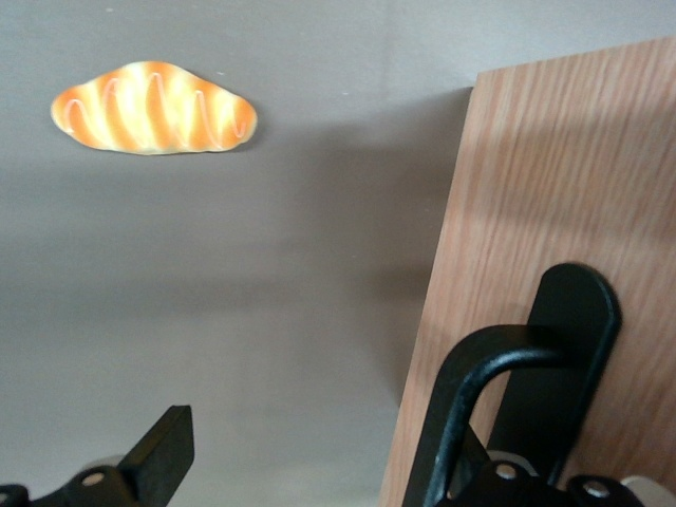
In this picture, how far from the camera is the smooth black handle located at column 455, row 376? Roughly 5.3 inches.
